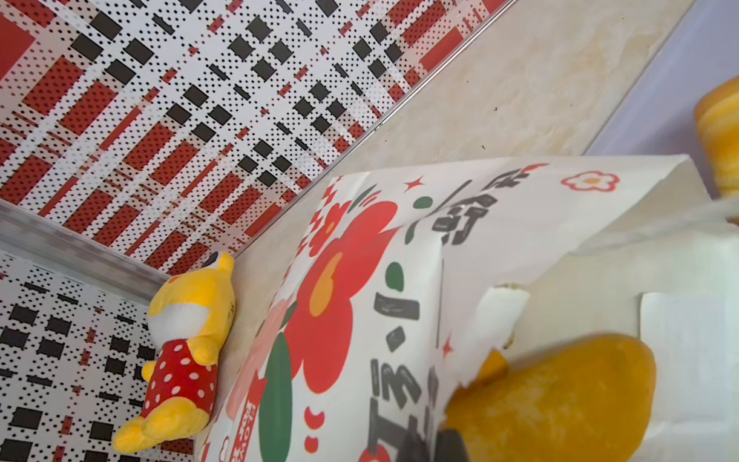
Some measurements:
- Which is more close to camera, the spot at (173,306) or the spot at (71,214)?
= spot at (173,306)
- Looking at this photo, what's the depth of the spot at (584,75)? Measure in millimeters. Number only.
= 363
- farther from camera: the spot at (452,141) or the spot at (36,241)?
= spot at (36,241)
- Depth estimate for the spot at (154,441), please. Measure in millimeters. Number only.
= 455
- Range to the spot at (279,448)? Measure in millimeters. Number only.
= 153
